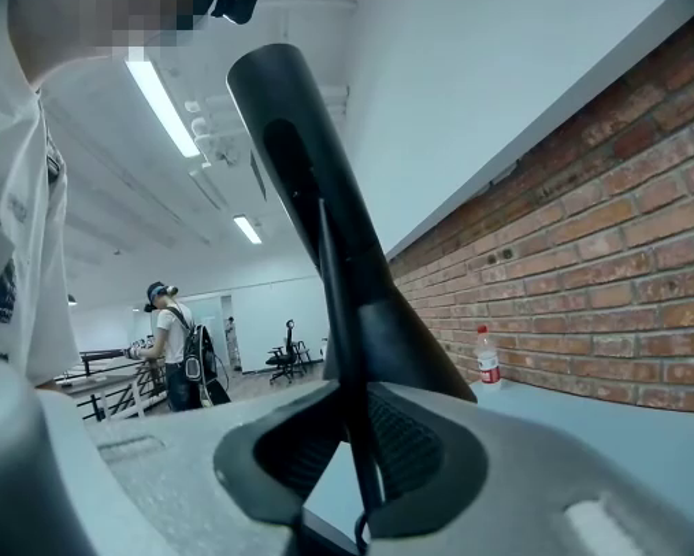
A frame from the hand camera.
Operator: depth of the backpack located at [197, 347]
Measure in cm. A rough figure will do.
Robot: 128 cm
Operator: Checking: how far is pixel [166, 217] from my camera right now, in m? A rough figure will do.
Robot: 3.12 m
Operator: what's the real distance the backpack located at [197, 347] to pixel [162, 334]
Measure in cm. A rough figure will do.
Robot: 27 cm
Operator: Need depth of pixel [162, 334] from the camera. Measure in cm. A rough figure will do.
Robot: 113 cm
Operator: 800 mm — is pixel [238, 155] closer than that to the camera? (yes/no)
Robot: No
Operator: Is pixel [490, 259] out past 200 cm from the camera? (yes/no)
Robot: No
